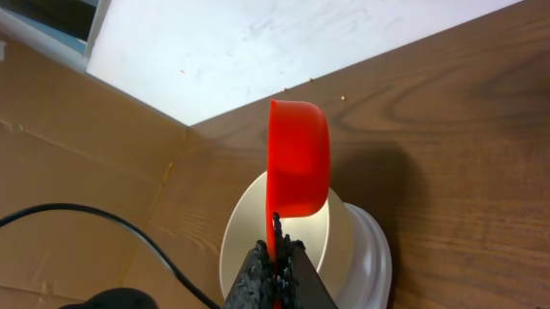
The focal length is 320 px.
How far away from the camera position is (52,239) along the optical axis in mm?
838

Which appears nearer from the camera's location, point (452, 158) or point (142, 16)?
point (452, 158)

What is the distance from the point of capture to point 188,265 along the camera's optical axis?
65.2 cm

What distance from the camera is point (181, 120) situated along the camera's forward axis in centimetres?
104.7

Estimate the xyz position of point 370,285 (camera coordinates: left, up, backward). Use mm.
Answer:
(-89, -122, -293)

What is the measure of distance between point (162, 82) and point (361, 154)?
1.955 ft

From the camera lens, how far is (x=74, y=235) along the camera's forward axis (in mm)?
867

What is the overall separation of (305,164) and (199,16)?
0.50m

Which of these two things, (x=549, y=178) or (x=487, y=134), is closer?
(x=549, y=178)

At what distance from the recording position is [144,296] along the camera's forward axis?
235 millimetres

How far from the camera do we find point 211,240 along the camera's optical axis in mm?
623

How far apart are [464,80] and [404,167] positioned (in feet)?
0.38

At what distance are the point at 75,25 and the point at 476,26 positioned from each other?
36.92 inches

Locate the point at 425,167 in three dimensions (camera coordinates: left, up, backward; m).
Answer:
(-0.160, -0.014, -0.339)

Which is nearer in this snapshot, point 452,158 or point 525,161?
point 525,161

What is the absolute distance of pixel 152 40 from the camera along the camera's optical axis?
0.64 meters

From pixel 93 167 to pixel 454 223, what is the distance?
3.068 feet

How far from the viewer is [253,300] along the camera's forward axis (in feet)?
0.22

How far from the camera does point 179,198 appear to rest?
856mm

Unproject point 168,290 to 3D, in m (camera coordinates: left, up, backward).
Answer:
(0.230, -0.293, -0.670)

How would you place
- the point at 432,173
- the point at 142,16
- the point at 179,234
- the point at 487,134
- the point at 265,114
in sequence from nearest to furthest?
the point at 487,134, the point at 432,173, the point at 142,16, the point at 265,114, the point at 179,234

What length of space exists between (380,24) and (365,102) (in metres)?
0.10

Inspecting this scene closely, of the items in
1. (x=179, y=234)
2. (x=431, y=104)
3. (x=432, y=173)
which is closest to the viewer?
(x=432, y=173)
